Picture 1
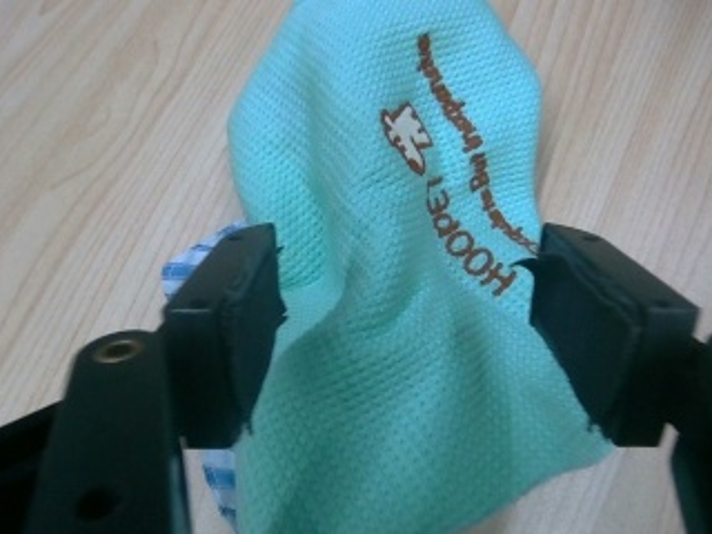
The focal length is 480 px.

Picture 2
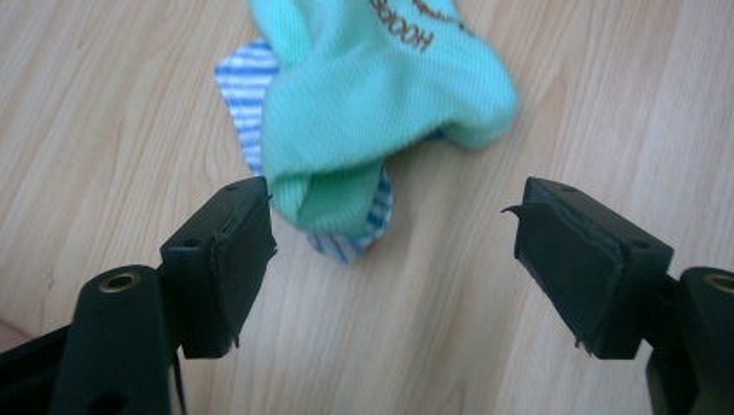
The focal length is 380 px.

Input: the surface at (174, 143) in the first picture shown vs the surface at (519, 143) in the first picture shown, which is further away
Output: surface at (174, 143) in the first picture shown
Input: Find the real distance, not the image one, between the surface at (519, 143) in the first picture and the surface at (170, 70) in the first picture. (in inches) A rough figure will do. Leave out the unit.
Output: 6
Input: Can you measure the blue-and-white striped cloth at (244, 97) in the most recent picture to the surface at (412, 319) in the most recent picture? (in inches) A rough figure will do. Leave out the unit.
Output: 5
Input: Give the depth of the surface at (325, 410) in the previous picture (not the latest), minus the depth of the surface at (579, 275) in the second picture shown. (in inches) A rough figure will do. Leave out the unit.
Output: 1
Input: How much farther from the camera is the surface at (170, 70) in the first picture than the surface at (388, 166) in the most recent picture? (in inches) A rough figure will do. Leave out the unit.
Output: 1
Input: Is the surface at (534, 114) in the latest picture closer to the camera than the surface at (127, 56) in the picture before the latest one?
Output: yes
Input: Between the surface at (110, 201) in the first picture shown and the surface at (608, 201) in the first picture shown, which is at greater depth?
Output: surface at (110, 201) in the first picture shown
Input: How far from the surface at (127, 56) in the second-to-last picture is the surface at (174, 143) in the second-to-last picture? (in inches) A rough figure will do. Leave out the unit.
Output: 2
